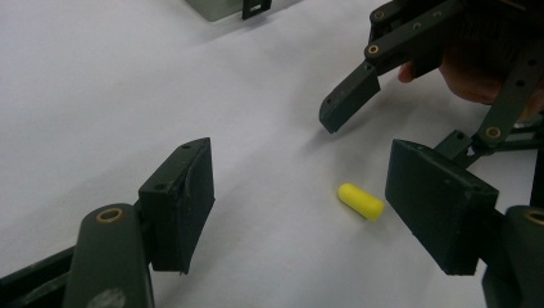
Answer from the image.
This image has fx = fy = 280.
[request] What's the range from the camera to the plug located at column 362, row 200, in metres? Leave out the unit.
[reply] 0.15
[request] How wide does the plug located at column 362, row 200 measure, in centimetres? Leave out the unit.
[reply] 1
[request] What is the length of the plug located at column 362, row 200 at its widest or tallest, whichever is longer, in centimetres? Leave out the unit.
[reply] 3
